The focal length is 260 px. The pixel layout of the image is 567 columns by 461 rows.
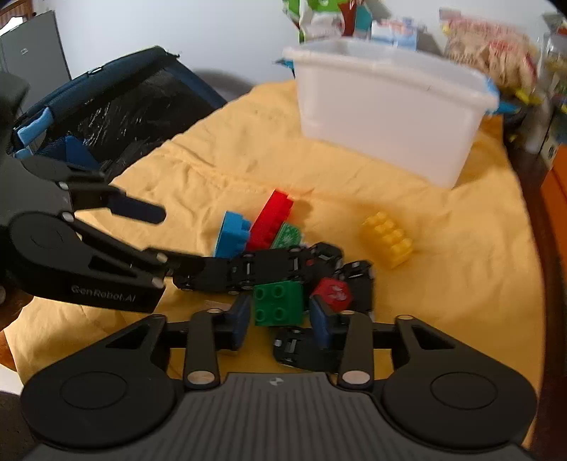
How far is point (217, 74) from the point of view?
33.06 inches

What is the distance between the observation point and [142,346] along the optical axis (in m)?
0.06

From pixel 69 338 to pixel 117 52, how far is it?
1.47m

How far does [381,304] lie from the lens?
18.9 centimetres

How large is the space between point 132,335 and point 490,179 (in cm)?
39.8

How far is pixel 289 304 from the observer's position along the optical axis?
0.559ft

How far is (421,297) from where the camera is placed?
187 millimetres

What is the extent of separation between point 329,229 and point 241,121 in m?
0.27

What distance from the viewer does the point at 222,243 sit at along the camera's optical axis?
200 millimetres

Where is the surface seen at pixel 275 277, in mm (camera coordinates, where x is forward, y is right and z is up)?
(189, -4, -28)

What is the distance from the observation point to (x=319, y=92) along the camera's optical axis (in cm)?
28.8

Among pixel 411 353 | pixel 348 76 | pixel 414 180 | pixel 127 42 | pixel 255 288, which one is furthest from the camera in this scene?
pixel 127 42

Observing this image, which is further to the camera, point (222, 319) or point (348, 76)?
point (348, 76)

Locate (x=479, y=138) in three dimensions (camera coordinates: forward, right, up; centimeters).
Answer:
(31.4, 31.8, 16.1)

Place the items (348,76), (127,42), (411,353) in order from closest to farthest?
(411,353)
(348,76)
(127,42)

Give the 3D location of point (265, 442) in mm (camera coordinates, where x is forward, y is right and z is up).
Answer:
(38, -3, -37)

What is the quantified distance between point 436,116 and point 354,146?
0.12 m

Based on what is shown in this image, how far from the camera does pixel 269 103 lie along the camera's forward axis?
1.457ft

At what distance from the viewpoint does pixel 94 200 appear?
0.14 metres

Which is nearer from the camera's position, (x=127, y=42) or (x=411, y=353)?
(x=411, y=353)

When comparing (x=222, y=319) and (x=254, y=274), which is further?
(x=254, y=274)

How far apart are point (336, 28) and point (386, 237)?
496mm

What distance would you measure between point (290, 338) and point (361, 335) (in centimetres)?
9.9
